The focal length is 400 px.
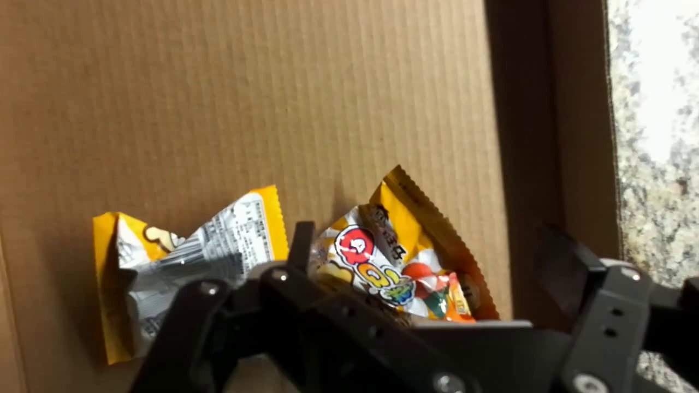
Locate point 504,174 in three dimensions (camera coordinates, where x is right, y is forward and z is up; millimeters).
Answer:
(89, 233, 13)

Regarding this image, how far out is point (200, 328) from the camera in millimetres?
92

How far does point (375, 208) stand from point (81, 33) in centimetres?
18.4

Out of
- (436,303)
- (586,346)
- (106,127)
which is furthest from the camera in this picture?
(106,127)

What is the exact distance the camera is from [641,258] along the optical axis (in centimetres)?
24.0

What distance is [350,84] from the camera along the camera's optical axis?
225 millimetres

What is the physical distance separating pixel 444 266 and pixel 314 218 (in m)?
0.076

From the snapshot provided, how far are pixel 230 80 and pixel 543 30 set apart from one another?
0.179m

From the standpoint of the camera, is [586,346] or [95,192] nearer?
[586,346]

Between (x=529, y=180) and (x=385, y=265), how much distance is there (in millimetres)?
102

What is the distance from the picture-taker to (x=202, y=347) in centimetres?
8.6

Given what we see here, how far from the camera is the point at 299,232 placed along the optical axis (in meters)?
0.144

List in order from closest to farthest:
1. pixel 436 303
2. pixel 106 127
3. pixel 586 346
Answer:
pixel 586 346, pixel 436 303, pixel 106 127

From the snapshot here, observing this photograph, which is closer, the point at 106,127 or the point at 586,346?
the point at 586,346

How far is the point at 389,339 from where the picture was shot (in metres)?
0.083

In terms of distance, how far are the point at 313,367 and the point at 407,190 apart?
4.80 inches

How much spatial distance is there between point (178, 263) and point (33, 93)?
12.6cm

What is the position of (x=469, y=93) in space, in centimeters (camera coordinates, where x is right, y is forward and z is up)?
(6.7, 22.9, 5.9)

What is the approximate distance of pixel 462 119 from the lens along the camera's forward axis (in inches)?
9.03

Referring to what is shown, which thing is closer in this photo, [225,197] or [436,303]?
[436,303]

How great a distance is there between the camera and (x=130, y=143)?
8.67 inches

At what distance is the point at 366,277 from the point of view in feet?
0.655

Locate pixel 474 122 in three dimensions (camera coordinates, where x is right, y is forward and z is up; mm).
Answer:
(70, 230, 43)
